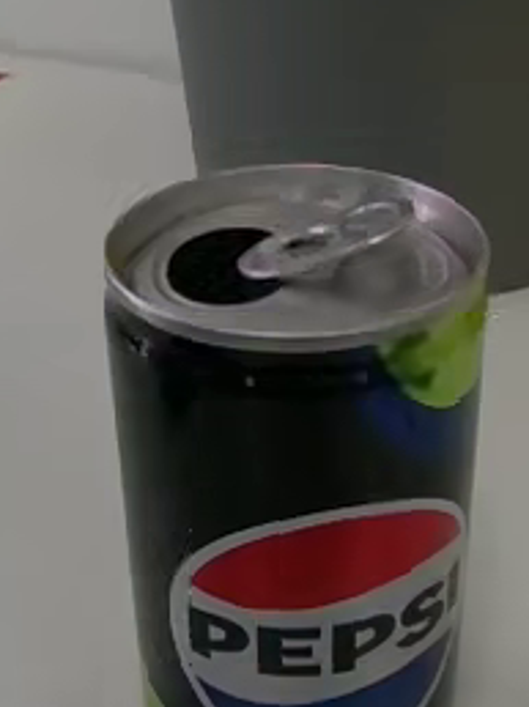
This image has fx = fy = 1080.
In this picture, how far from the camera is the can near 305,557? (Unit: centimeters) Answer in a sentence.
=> Measured from the camera, the can near 305,557 is 13.9 centimeters away.
